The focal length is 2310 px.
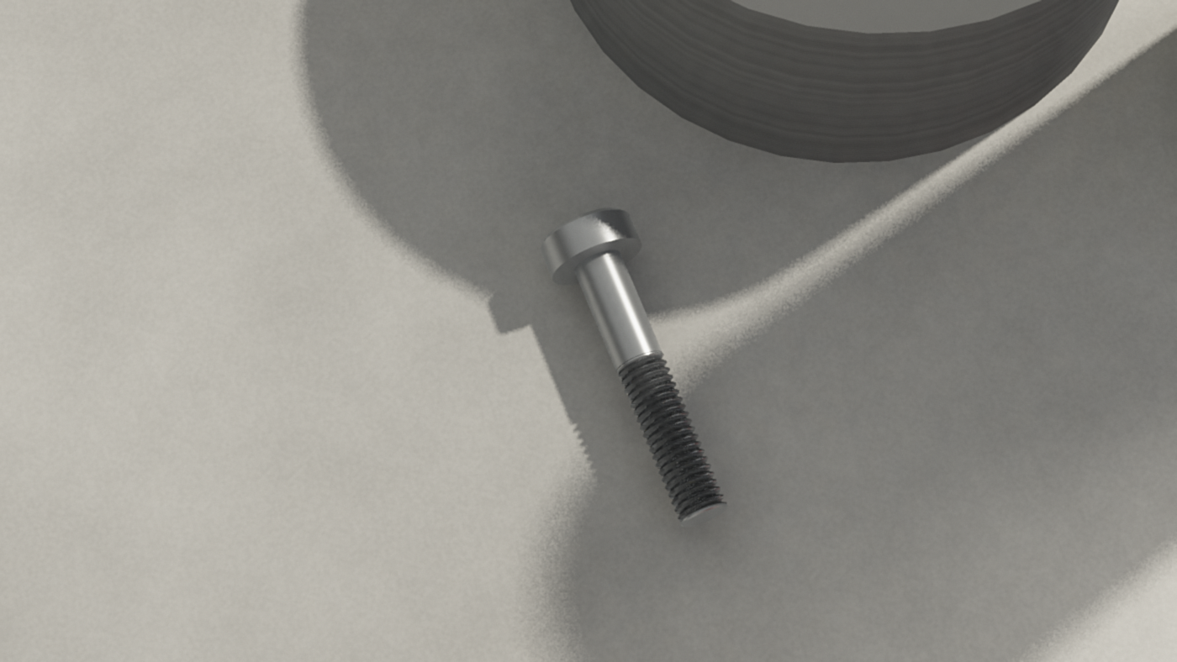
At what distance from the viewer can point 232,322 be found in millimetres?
368

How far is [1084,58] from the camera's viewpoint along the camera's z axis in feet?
1.254

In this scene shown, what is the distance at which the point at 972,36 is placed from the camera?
1.102 ft

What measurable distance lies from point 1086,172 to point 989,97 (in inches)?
0.99

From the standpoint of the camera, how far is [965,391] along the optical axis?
0.364 m

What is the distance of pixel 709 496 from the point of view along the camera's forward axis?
348 mm

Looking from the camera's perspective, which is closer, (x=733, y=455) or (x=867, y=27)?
(x=867, y=27)

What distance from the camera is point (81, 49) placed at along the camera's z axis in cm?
38.3

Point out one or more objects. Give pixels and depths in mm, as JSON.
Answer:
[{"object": "bolt", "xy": [635, 352], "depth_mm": 354}]

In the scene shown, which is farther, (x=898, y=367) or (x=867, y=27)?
(x=898, y=367)

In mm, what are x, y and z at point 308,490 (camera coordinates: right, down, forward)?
(-43, 25, 359)

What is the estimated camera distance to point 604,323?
35.7cm

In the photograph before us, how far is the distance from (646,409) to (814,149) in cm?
5.4

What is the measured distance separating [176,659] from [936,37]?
14.7 cm

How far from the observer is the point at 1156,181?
375 millimetres

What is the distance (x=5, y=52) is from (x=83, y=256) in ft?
0.129

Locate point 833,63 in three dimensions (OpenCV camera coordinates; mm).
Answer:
(36, -40, 342)

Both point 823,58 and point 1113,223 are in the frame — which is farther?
point 1113,223
